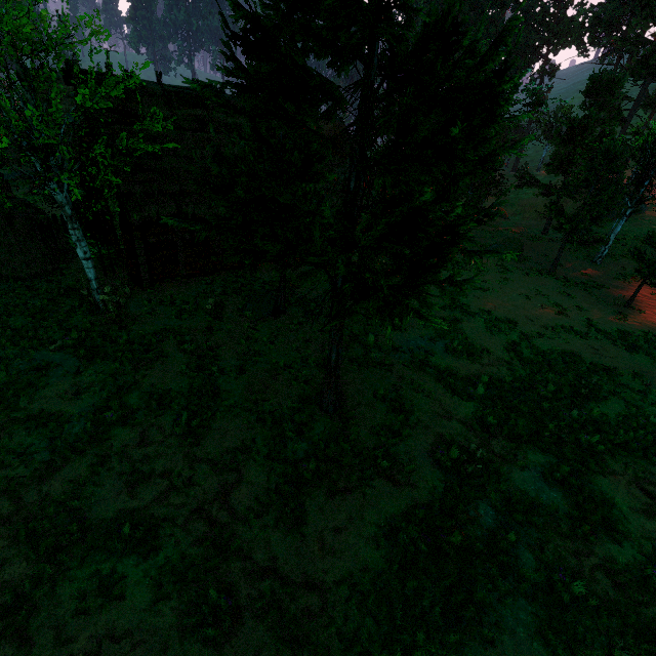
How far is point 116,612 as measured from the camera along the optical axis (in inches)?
216

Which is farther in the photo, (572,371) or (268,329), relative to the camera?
(572,371)

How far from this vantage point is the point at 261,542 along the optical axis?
651 centimetres

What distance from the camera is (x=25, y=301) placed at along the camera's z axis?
1308cm

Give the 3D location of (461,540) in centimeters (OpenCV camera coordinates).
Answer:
(270, 429, 662)

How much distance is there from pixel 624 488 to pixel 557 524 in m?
2.54

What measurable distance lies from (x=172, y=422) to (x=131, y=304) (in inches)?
294

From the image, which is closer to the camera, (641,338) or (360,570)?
(360,570)

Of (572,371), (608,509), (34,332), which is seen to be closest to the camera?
(608,509)

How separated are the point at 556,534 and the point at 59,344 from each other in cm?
1509

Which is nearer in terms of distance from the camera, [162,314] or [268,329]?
[268,329]

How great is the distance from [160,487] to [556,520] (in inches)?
347

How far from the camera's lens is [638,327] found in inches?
720

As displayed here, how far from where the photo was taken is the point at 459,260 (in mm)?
24734

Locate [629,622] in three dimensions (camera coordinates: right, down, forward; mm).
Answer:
(5328, 5201, 5789)

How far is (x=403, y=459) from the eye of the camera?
26.6 ft

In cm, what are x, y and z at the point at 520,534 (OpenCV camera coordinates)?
(406, 437, 694)

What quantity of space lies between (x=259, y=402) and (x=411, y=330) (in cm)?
815

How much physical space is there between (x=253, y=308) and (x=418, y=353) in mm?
7037

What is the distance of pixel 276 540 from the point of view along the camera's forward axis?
21.5ft

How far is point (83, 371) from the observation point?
410 inches

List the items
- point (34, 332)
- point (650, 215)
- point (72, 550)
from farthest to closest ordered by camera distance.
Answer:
point (650, 215)
point (34, 332)
point (72, 550)

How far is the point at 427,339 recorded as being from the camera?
14430 mm
